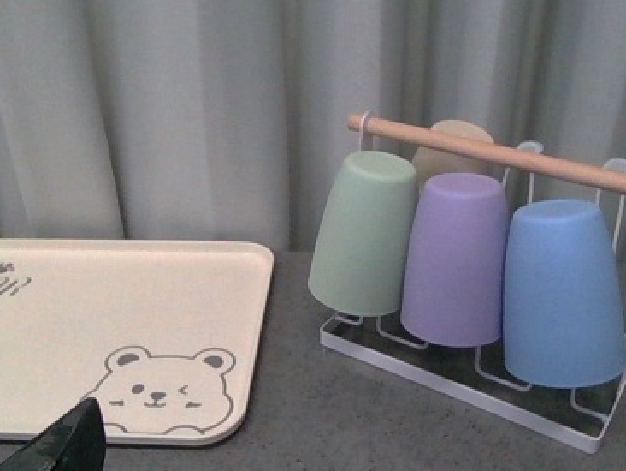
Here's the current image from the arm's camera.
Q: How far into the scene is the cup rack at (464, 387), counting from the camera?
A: Roughly 50.6cm.
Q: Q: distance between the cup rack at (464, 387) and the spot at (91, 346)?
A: Roughly 30.7cm.
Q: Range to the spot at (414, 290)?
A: Roughly 47.9cm.
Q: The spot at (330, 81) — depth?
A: Roughly 64.0cm.
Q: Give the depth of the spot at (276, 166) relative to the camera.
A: Roughly 67.9cm.
